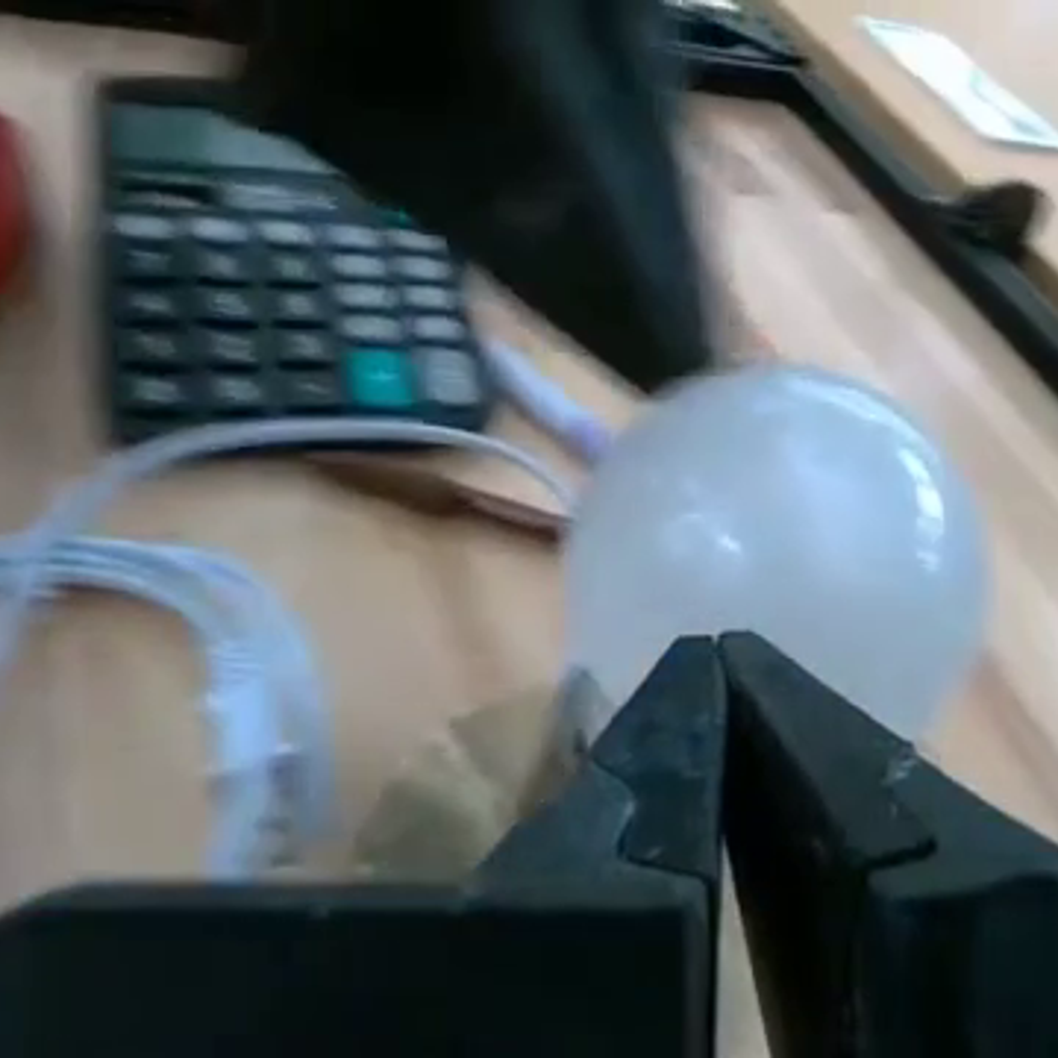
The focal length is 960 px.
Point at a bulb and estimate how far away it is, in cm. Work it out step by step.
Position in the image: (774, 524)
Edge pixels: (574, 520), (982, 568)
Size in pixels = sqrt((982 - 574)^2 + (568 - 520)^2) = 411 px
Physical size ≈ 5.9 cm
Distance = focal length * physical size / size in pixels = 960 * 5.9 / 411 = 13.8 cm
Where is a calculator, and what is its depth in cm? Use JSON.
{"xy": [277, 283], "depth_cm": 31.1}
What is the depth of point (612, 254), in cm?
13.5
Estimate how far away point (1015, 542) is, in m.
0.365
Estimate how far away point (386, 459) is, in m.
0.298
